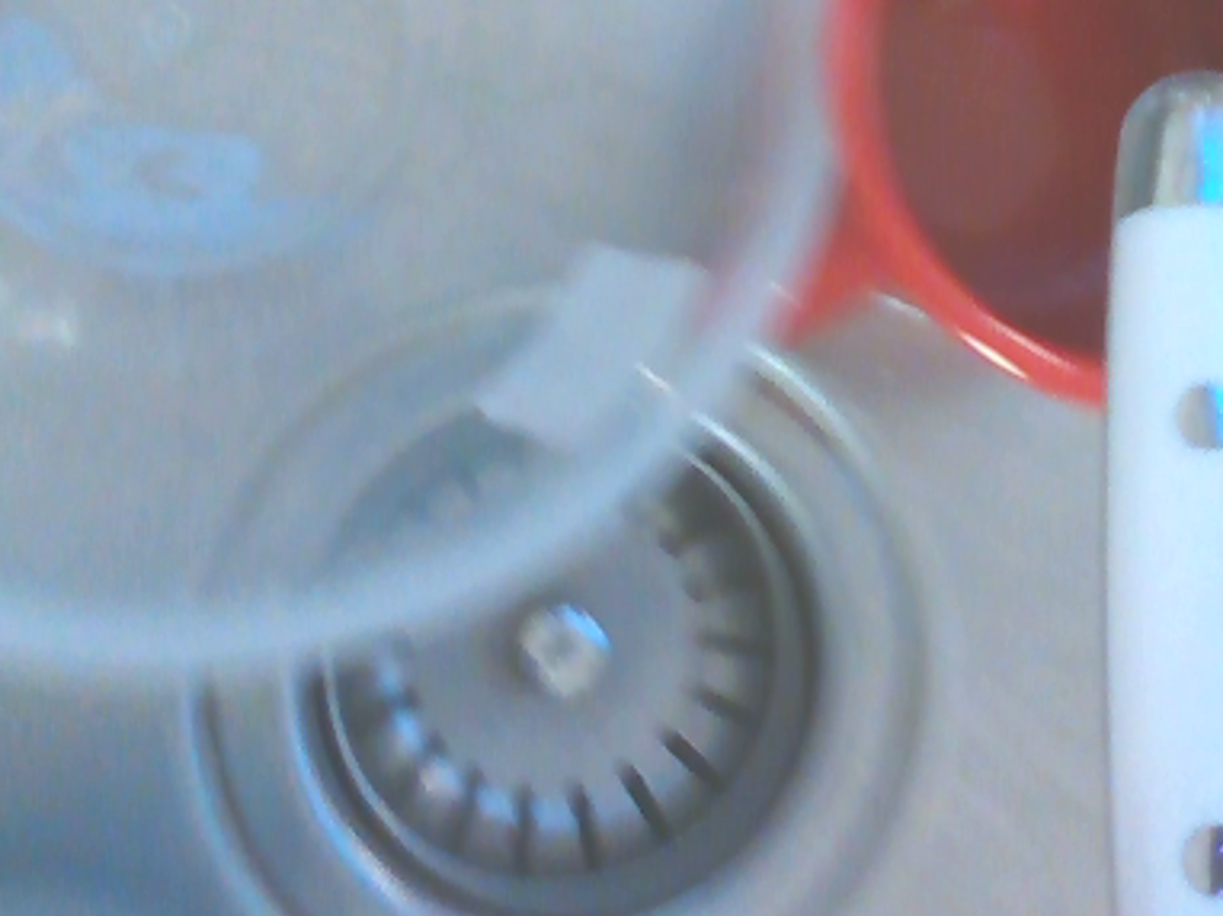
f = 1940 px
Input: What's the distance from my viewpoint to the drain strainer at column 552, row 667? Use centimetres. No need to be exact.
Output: It's roughly 32 cm from the lens.
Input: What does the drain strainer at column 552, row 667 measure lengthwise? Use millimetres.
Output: About 77 mm.
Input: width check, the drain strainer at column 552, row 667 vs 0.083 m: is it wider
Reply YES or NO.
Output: NO.
